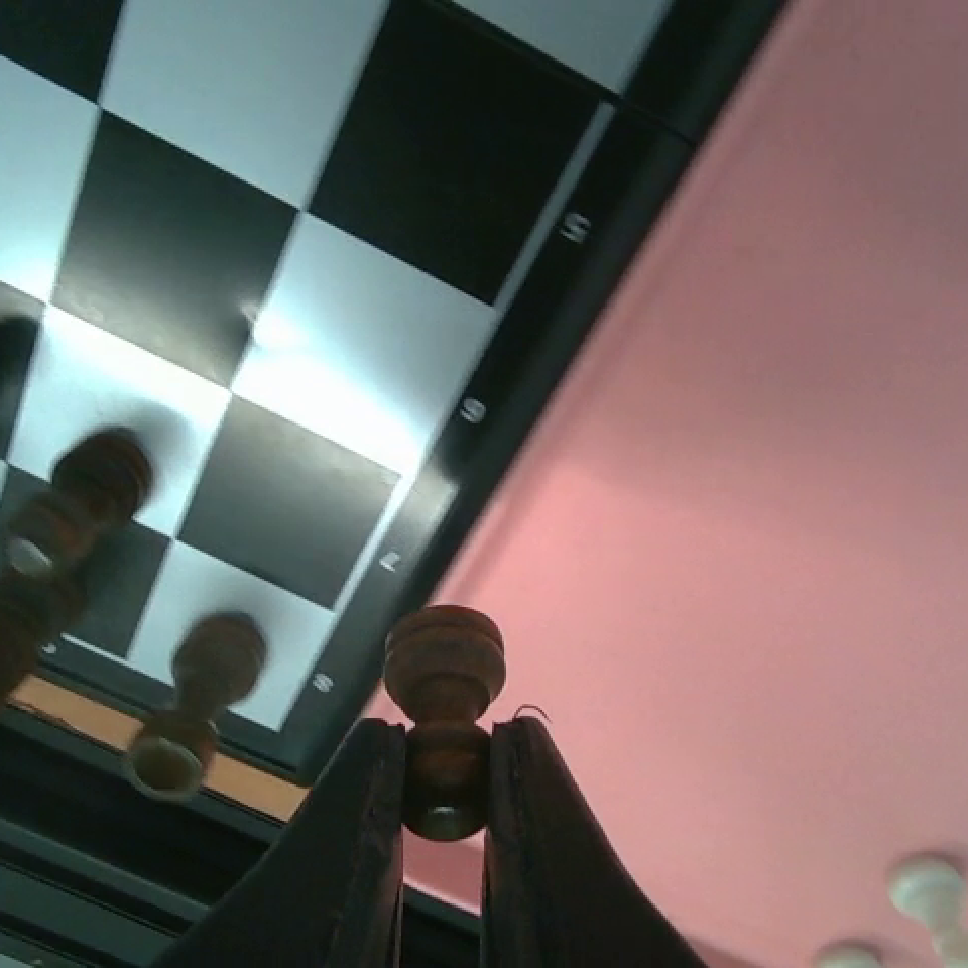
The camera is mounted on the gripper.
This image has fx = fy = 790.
Question: Find the true width of the dark pawn at (103, 478). Tell me briefly.
Answer: I'd put it at 13 millimetres.

Question: What's the camera's distance to the dark pawn at (103, 478)? Tell me briefly.
Answer: 129 millimetres from the camera.

Question: distance camera the brown pawn at (444, 666)
Tell me briefly.
Answer: I'd say 101 millimetres.

Question: Find the depth of the chessboard. Tell me briefly.
Answer: Its depth is about 117 millimetres.

